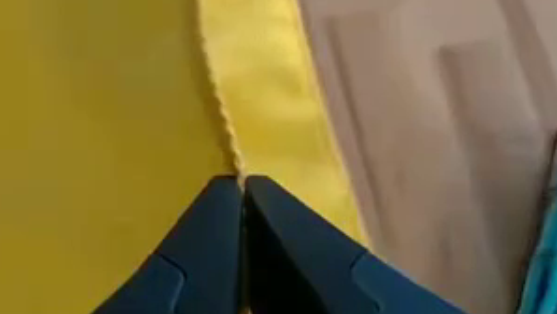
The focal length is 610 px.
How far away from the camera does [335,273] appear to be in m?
0.072

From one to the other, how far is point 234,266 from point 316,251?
11 mm

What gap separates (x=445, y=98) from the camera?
0.905 ft

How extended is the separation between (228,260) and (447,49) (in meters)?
0.229

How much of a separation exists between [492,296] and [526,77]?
100mm

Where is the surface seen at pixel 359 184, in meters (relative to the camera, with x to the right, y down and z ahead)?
(0.032, 0.010, 0.255)

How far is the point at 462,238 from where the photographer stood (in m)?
0.269

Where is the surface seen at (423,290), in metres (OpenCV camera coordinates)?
(0.015, 0.014, 0.070)

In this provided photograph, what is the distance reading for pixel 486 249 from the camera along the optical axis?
272 millimetres

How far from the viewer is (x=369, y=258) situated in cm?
7.7

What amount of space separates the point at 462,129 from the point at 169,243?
0.221m

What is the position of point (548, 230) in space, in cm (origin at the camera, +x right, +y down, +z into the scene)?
(11.0, 3.0, 27.4)

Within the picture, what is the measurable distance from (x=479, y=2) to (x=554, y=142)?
0.071m

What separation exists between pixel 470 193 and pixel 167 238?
21.5cm

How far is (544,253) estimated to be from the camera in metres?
0.268

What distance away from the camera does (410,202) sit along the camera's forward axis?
10.30 inches

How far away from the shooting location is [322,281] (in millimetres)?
70

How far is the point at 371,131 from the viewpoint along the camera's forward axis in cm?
26.0
